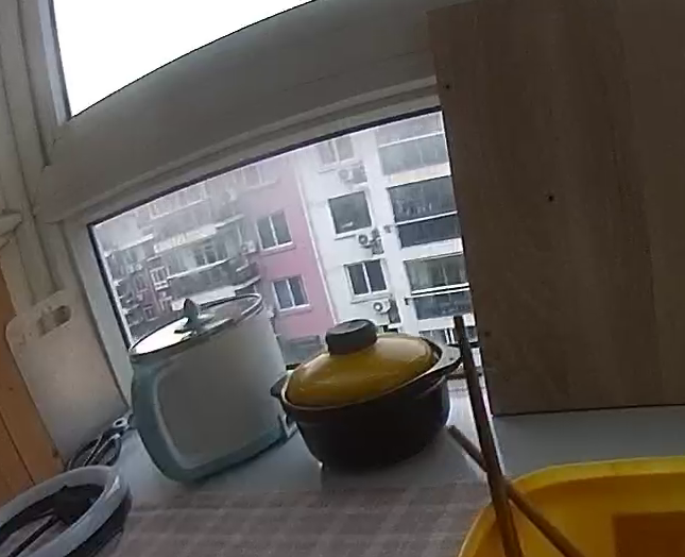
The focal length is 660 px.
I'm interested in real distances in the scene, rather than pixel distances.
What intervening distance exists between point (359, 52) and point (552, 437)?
0.430 m

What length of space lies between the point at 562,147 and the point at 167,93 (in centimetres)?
47.3

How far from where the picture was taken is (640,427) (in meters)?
0.525

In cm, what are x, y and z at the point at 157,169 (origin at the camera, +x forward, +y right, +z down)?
(79.9, -23.5, -14.6)

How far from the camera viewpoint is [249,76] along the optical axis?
71.4cm

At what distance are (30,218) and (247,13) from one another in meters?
0.434

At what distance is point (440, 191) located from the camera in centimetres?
74.3

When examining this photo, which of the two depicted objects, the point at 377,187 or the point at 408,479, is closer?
the point at 408,479

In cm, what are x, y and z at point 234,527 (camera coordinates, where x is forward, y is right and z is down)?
(55.5, -10.5, 21.4)

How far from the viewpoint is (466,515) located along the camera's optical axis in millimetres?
461

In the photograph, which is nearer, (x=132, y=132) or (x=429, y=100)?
(x=429, y=100)

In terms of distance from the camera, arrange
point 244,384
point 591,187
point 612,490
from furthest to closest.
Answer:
point 244,384 > point 591,187 > point 612,490

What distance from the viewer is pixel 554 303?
0.579m

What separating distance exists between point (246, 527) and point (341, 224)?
388 millimetres

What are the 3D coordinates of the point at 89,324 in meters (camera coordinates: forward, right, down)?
(0.965, -0.393, 0.045)

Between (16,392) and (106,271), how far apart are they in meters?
0.232

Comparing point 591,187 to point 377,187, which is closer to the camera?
point 591,187

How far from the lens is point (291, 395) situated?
60.6cm

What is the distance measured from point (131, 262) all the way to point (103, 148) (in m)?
0.194

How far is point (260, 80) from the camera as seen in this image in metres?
0.709

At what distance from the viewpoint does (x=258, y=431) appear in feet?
2.287

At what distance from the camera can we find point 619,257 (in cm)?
54.4

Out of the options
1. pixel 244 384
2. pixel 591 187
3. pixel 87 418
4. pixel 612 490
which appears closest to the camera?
pixel 612 490
